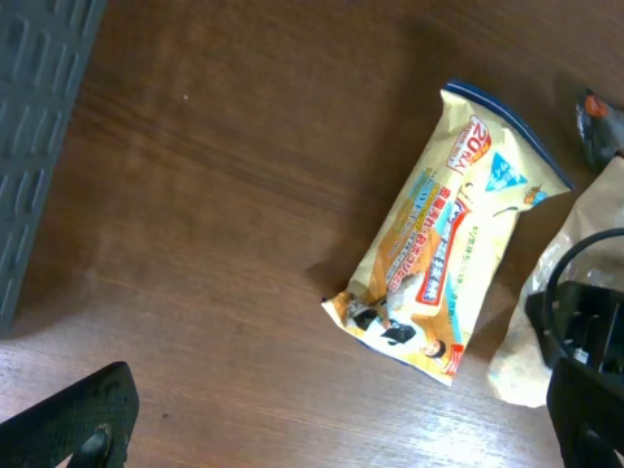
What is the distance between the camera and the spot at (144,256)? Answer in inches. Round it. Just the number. 13
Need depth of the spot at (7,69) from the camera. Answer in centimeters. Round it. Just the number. 20
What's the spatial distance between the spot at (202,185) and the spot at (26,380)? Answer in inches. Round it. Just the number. 8
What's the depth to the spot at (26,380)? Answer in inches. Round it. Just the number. 13
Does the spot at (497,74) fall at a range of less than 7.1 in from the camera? No
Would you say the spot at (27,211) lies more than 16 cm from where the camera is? Yes
